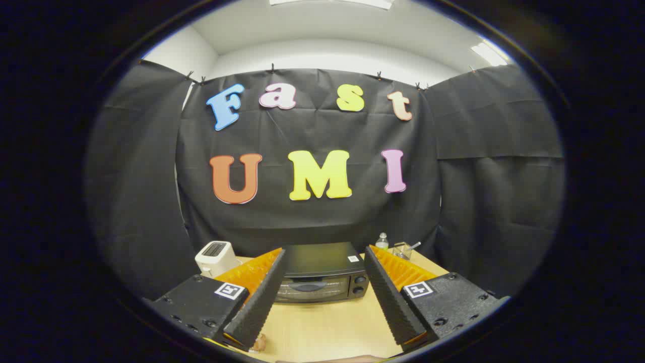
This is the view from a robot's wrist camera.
Input: How far does the camera sit from the surface at <330, 131>?
Output: 95.1 centimetres
Input: What is the depth value of the toaster oven seen at <322, 275>?
Output: 41.8 centimetres
Input: What depth does the camera see the white toaster seen at <215, 257> at?
Output: 48.3 centimetres
